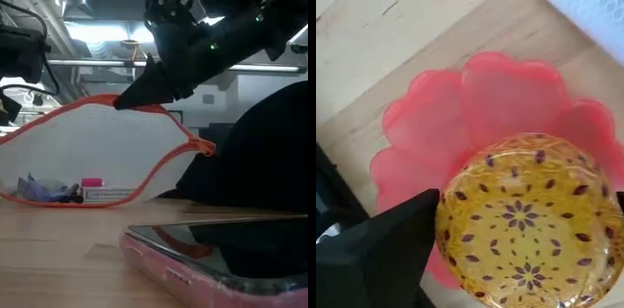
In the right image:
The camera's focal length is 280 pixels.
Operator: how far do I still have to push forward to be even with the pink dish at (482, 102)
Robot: Approx. 3.6 cm.
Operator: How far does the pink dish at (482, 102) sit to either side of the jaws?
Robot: Maybe 2.0 cm left.
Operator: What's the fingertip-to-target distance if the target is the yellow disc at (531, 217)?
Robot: Close to 2.8 cm.
